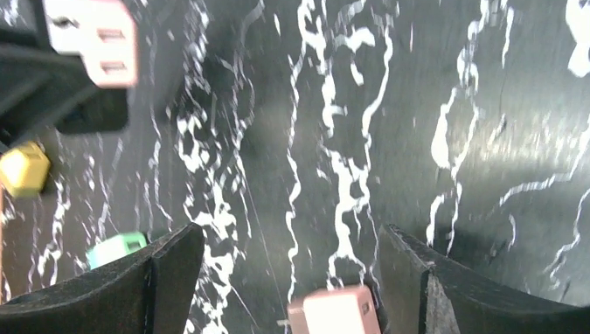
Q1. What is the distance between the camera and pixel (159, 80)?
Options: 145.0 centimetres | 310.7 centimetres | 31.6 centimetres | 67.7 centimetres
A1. 31.6 centimetres

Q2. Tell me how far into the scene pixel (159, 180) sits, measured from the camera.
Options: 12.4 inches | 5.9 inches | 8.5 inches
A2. 12.4 inches

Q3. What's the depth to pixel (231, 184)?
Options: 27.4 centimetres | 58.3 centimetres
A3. 27.4 centimetres

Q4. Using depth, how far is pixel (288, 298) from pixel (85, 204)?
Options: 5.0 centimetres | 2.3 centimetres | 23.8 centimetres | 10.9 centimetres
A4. 23.8 centimetres

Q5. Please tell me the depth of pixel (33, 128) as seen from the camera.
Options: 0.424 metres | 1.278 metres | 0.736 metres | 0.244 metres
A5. 0.244 metres

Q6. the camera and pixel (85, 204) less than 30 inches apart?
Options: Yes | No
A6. Yes

